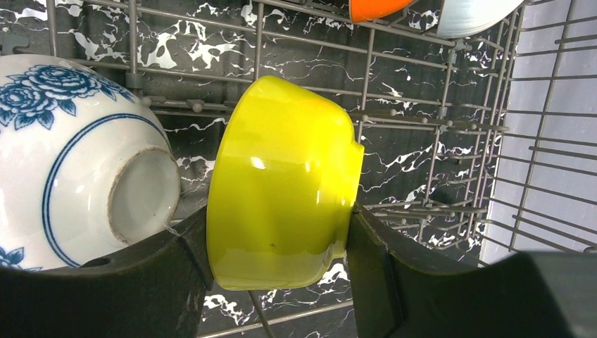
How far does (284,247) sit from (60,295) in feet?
0.260

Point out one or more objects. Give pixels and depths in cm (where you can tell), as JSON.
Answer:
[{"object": "orange bowl", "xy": [373, 8]}, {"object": "yellow bowl", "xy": [281, 176], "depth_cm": 11.3}, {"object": "blue-and-white bowl", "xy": [77, 155], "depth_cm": 11.7}, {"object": "dish rack", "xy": [430, 124]}]

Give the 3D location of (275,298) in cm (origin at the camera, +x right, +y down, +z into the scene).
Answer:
(-2.8, 14.9, 35.8)

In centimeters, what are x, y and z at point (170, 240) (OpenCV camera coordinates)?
(-3.9, 2.1, 9.2)

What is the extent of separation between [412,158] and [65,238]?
1.197 ft

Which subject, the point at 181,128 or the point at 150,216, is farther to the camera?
the point at 181,128

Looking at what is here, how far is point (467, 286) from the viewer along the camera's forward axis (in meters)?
0.046

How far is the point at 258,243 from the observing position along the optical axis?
0.117 meters

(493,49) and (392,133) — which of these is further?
(493,49)

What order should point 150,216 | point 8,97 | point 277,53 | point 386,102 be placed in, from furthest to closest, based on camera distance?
point 386,102, point 277,53, point 150,216, point 8,97

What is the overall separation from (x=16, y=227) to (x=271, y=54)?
23.0 centimetres

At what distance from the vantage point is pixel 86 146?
0.120 m

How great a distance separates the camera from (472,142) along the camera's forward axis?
43.4cm

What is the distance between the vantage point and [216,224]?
11.3 cm

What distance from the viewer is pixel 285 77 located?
0.295 meters

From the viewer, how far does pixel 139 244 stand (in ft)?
0.296

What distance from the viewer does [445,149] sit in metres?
0.414

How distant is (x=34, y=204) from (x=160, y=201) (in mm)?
51
